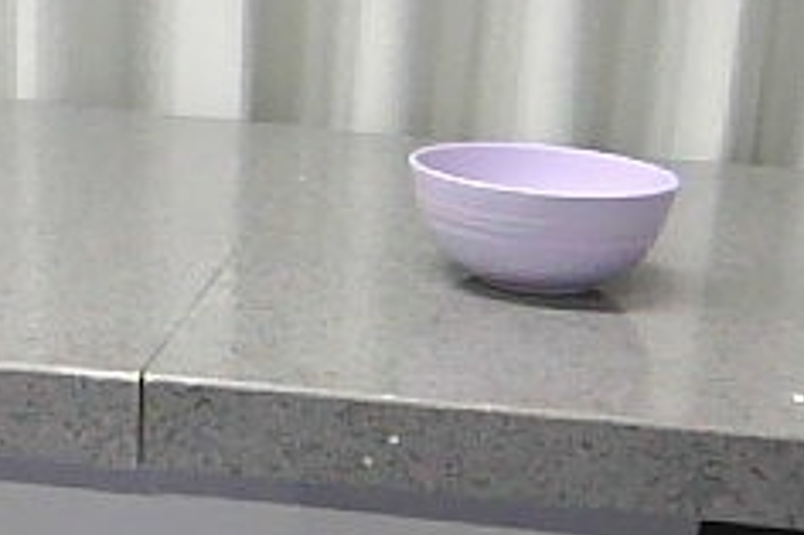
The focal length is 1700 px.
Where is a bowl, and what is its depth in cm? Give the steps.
Position in the image: (539, 216)
Endpoints: (424, 218), (666, 218)
Apparent span = 666 - 424 = 242 px
Physical span: about 11.6 cm
Depth = focal length * physical span / apparent span = 1700 * 11.6 / 242 = 81.5 cm
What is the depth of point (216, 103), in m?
1.274
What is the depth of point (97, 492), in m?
0.690
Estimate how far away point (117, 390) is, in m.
0.664
